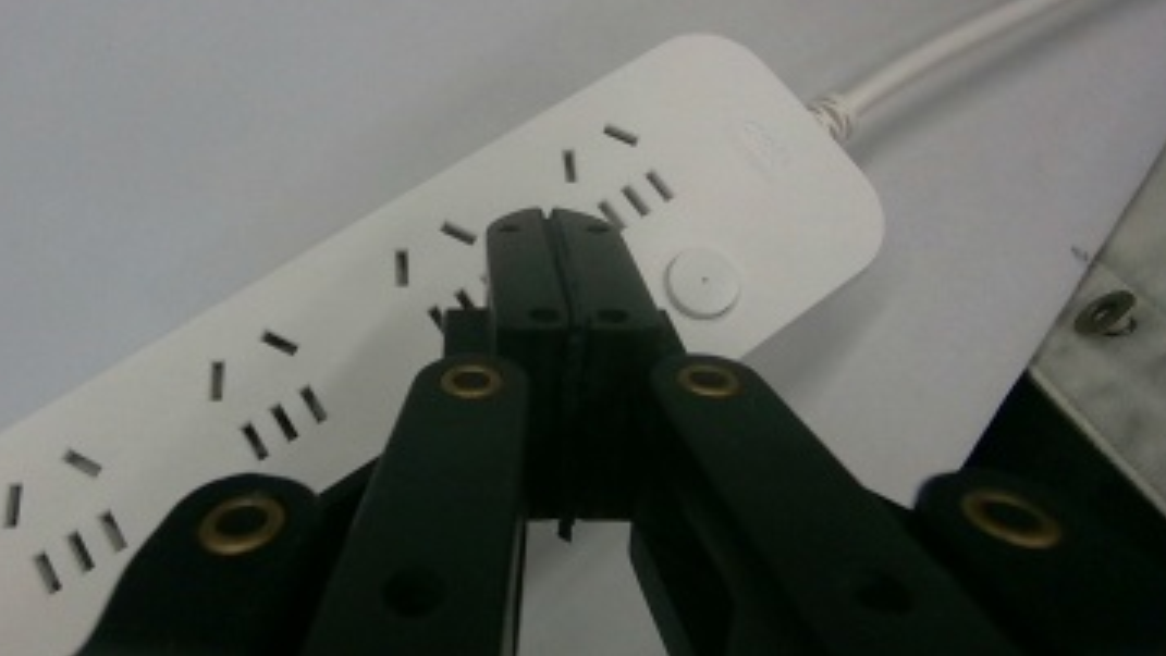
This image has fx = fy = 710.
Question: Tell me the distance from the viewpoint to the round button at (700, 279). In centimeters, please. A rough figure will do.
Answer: 14 cm or so.

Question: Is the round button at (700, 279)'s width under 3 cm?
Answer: yes

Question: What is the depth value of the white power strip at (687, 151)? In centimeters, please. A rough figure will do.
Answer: Roughly 15 cm from the viewpoint.

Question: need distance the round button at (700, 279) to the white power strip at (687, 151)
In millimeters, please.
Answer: Best guess: 30 mm.

